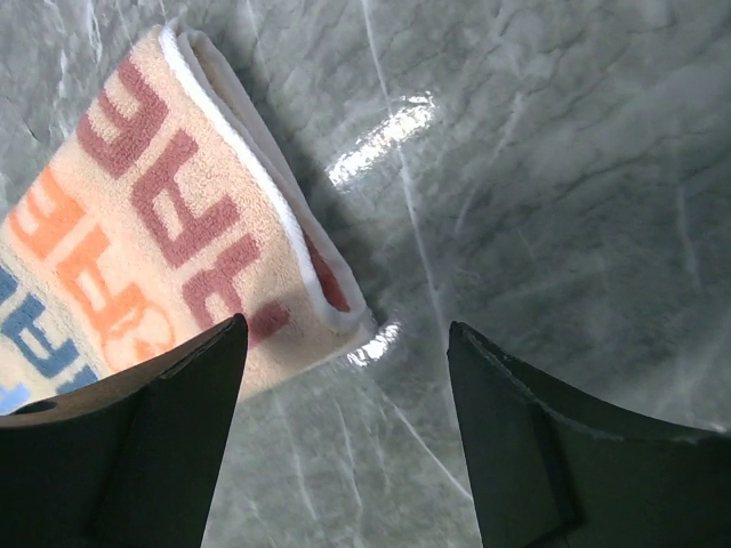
* **depth to the spot at (x=168, y=27):** 13.7 centimeters
* **the spot at (x=563, y=474) depth:** 6.4 centimeters
* **the spot at (x=251, y=289) depth:** 15.6 centimeters
